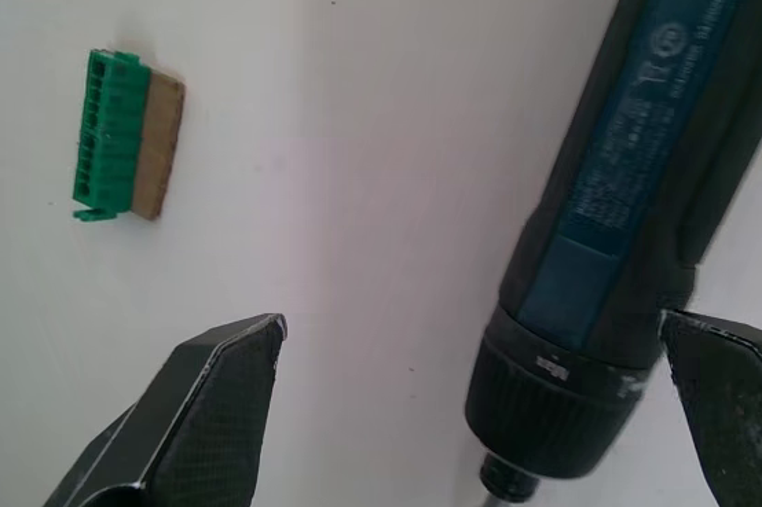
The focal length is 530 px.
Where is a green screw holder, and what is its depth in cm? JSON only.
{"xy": [113, 113], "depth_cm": 16.7}
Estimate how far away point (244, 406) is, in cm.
8.2
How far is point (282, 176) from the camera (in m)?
0.17
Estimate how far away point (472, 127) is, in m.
0.15
